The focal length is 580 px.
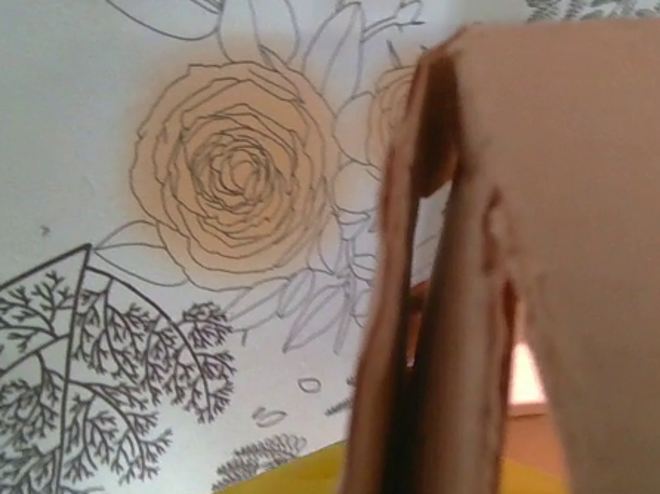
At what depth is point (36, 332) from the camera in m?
0.09

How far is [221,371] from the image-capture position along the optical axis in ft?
0.36

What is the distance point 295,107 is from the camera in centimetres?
11.0

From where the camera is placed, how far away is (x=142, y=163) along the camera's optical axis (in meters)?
0.10

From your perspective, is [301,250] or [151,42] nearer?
[151,42]

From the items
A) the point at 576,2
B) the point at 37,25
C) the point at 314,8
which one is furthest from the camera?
the point at 576,2

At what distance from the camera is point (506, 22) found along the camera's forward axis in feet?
0.44

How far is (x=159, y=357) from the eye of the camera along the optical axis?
0.342 ft

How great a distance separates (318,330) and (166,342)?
0.103 ft

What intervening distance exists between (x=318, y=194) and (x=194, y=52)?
3.4 cm

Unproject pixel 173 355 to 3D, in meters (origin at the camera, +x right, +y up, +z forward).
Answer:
(-0.028, -0.019, 0.106)

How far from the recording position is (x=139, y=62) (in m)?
0.10

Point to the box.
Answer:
(432, 389)

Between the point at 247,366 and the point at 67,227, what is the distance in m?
0.04

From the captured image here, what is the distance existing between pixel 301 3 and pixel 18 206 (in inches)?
2.32

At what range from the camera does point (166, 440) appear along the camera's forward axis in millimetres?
107

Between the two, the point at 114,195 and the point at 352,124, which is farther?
the point at 352,124

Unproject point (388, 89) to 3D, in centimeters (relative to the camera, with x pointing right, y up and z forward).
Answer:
(1.2, 3.3, 12.1)
